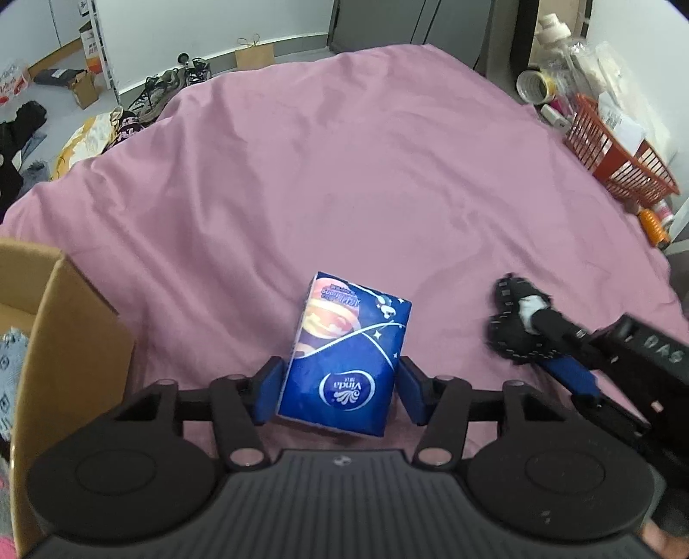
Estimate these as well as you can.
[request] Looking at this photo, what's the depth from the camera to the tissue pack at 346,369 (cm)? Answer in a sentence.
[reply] The tissue pack at 346,369 lies at roughly 13.6 cm from the camera.
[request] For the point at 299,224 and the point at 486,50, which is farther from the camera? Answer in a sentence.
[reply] Depth comparison of the point at 299,224 and the point at 486,50: the farther is the point at 486,50.
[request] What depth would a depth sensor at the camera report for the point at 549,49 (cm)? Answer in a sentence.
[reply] The camera is separated from the point at 549,49 by 31.7 cm.
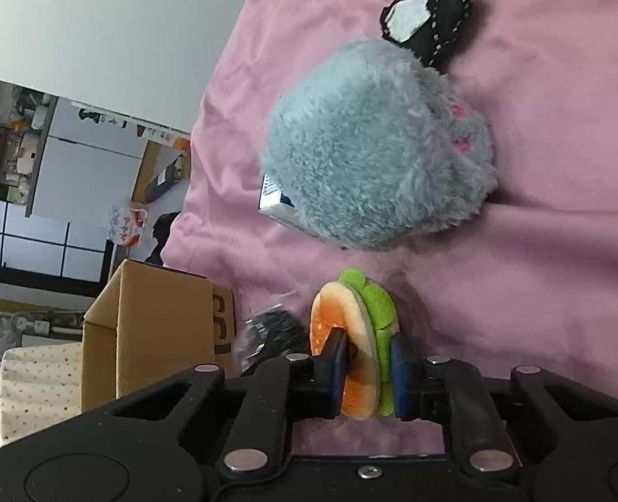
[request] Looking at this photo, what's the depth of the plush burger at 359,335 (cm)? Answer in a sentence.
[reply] The plush burger at 359,335 lies at roughly 13.3 cm from the camera.
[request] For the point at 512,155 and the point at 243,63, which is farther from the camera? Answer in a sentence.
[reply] Depth comparison of the point at 512,155 and the point at 243,63: the farther is the point at 243,63.
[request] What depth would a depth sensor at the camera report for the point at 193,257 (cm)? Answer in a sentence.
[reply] The camera is separated from the point at 193,257 by 38.9 cm.
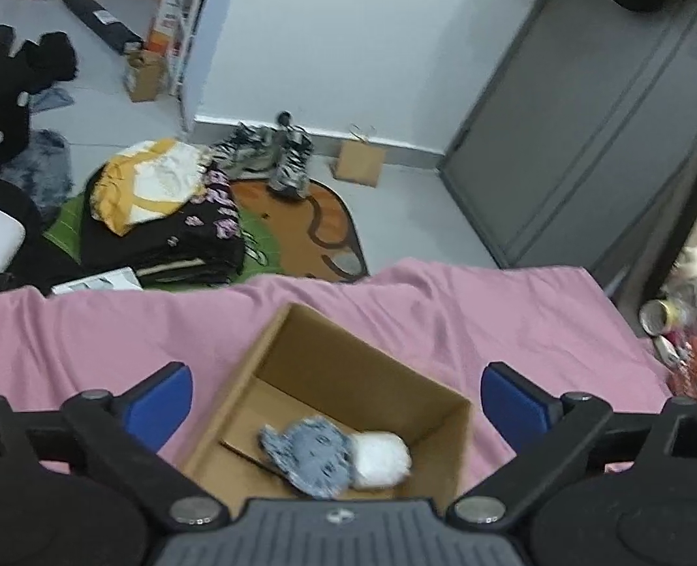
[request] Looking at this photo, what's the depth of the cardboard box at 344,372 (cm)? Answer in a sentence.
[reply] The cardboard box at 344,372 lies at roughly 34.6 cm from the camera.
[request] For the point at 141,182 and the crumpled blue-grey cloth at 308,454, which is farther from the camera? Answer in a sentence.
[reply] Depth comparison of the point at 141,182 and the crumpled blue-grey cloth at 308,454: the farther is the point at 141,182.
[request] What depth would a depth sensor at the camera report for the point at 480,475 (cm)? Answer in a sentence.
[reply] The camera is separated from the point at 480,475 by 38.8 cm.
